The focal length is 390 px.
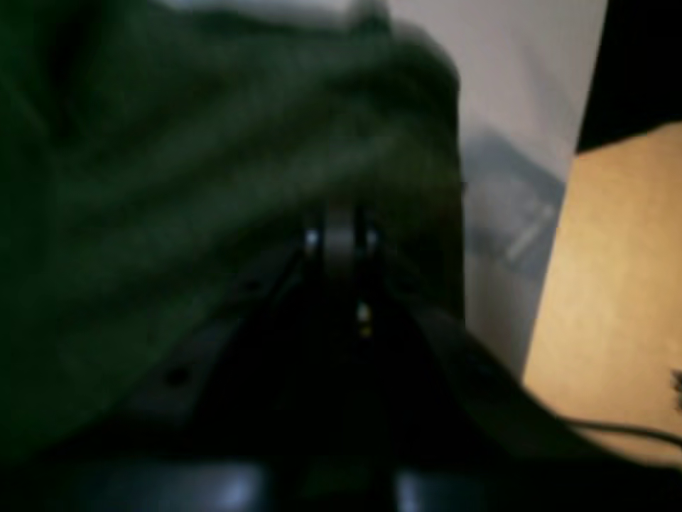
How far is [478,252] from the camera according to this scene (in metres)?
0.19

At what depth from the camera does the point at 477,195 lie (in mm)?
196

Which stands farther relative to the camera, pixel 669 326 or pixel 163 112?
pixel 669 326

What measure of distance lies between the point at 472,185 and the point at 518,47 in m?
0.09

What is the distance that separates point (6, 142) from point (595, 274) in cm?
120.5

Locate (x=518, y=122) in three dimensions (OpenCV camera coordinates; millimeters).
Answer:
(95, -71, 207)

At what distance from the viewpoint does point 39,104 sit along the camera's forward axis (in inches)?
5.56

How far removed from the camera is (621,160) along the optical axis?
1085 millimetres

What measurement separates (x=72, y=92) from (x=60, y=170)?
0.03 meters

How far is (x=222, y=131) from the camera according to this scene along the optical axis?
5.94 inches

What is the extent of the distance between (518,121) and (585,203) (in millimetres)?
1006

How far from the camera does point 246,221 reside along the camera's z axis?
0.15 m

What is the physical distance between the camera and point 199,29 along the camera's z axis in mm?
155

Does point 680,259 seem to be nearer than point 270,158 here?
No

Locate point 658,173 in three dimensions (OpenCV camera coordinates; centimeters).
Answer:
(92.3, -24.1, 112.3)

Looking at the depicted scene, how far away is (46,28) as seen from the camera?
0.14 m

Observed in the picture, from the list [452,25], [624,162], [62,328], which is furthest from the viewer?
[624,162]

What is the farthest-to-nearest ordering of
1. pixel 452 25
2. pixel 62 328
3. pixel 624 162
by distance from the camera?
pixel 624 162 → pixel 452 25 → pixel 62 328

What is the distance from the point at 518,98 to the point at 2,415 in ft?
0.88

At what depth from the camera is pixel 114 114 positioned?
0.478 feet

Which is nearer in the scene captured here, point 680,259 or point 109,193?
point 109,193

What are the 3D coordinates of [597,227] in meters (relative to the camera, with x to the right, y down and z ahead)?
(0.691, -0.078, 1.045)

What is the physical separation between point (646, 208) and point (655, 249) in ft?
0.39
